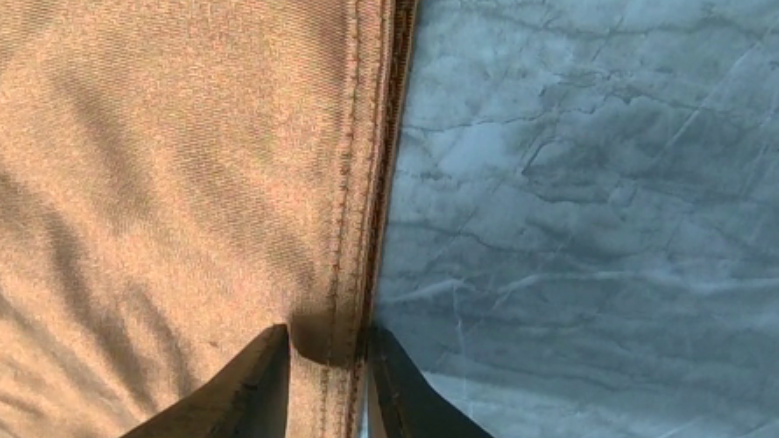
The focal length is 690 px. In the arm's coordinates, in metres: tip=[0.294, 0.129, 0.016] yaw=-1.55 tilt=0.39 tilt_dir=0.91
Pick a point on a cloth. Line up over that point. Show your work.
Cloth: pixel (88, 81)
Spot straight below the gripper: (326, 342)
Error right in the image ≈ -0.047 m
Error up in the image ≈ 0.054 m
Image right, in the arm's axes = (cos(yaw), sin(yaw)) = (cos(-1.55), sin(-1.55)) = (0.021, -1.000)
Image up, in the arm's axes = (-sin(yaw), cos(yaw)) = (1.000, 0.021)
Move = error right × image right + error up × image up = -0.047 × (0.021, -1.000) + 0.054 × (1.000, 0.021) = (0.053, 0.048) m
New position = tip + move = (0.294, 0.129) + (0.053, 0.048) = (0.347, 0.177) m
Length of the move = √(0.053² + 0.048²) = 0.072 m
Lined up before moving (within 0.02 m)? 0.072 ≥ 0.02, so no
